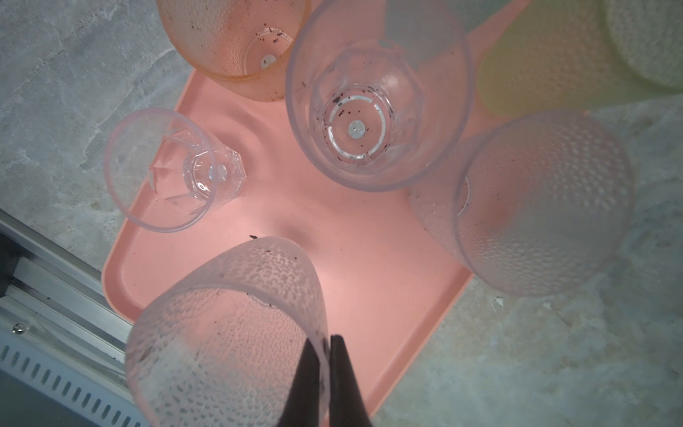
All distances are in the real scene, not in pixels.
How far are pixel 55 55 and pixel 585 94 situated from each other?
1.188 feet

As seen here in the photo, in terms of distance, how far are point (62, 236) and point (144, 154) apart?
113 millimetres

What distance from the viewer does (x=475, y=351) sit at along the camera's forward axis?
0.734ft

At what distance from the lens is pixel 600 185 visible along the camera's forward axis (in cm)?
10.3

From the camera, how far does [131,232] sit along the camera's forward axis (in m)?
0.21

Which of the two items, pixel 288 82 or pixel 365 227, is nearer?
pixel 288 82

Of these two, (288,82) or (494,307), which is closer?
(288,82)

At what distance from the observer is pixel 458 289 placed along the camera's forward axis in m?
0.20

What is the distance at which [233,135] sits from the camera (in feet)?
0.65

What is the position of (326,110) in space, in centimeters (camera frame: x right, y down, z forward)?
(0.2, -7.6, 19.1)

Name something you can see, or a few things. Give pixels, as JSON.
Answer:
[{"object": "frosted dimpled plastic tumbler", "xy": [228, 333]}]

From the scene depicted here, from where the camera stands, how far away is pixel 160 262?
214mm

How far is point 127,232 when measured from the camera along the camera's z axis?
0.21m

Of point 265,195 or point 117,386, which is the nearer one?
point 265,195

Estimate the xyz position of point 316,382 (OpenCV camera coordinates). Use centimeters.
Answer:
(-0.2, 4.6, 7.0)

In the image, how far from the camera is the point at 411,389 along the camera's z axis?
23.1cm

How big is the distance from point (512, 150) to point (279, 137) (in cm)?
15.5

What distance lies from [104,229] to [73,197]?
37 mm
